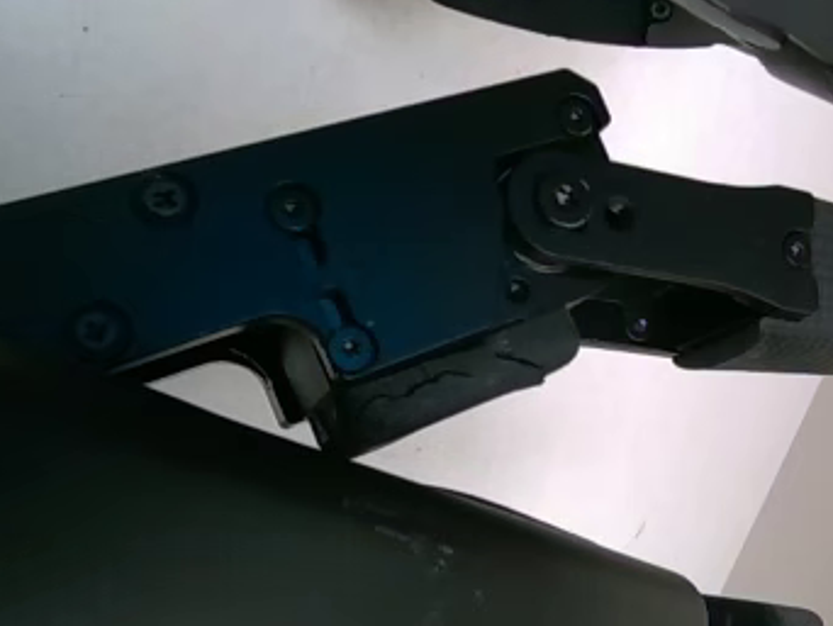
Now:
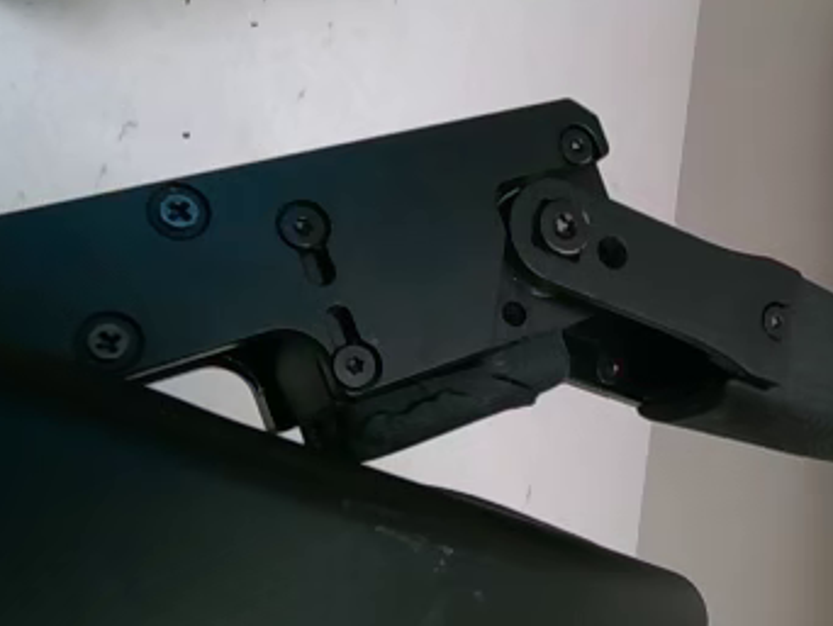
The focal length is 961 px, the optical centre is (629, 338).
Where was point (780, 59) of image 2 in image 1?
out of view
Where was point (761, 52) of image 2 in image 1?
out of view
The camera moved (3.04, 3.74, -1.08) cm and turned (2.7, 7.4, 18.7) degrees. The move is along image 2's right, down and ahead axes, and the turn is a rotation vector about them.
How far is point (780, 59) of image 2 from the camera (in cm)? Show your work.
Same point in image 1: out of view, so can't triangulate
Depth ≈ 89.9 cm
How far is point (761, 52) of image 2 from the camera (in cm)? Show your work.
Same point in image 1: out of view, so can't triangulate
Depth ≈ 90.9 cm
